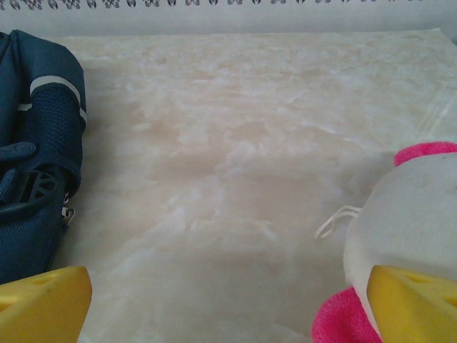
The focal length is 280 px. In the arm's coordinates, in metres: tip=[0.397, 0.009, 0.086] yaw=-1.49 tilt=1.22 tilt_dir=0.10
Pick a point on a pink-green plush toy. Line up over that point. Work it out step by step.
Pink-green plush toy: at (414, 222)
Going straight down, the gripper lands at: (238, 340)
Gap right in the picture ≈ 0.069 m
Gap up in the picture ≈ 0.020 m
Picture right, in the arm's axes = (cos(yaw), sin(yaw)) = (cos(-1.49), sin(-1.49)) = (0.081, -0.997)
Picture up, in the arm's axes = (-sin(yaw), cos(yaw)) = (0.997, 0.081)
Move = gap right × picture right + gap up × picture up = 0.069 × (0.081, -0.997) + 0.020 × (0.997, 0.081) = (0.026, -0.067) m
Target = tip + move = (0.397, 0.009) + (0.026, -0.067) = (0.423, -0.058) m
Length of the move = √(0.026² + (-0.067)²) = 0.072 m
Lined up to begin with (within 0.02 m)? 0.072 ≥ 0.02, so no
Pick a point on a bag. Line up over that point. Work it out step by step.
Bag: at (36, 143)
Going straight down, the gripper lands at: (238, 340)
Gap right in the picture ≈ -0.132 m
Gap up in the picture ≈ 0.108 m
Picture right, in the arm's axes = (cos(yaw), sin(yaw)) = (cos(-1.49), sin(-1.49)) = (0.081, -0.997)
Picture up, in the arm's axes = (-sin(yaw), cos(yaw)) = (0.997, 0.081)
Move = gap right × picture right + gap up × picture up = -0.132 × (0.081, -0.997) + 0.108 × (0.997, 0.081) = (0.097, 0.140) m
Target = tip + move = (0.397, 0.009) + (0.097, 0.140) = (0.494, 0.149) m
Length of the move = √(0.097² + 0.140²) = 0.170 m
Lined up to begin with (within 0.02 m)? 0.170 ≥ 0.02, so no
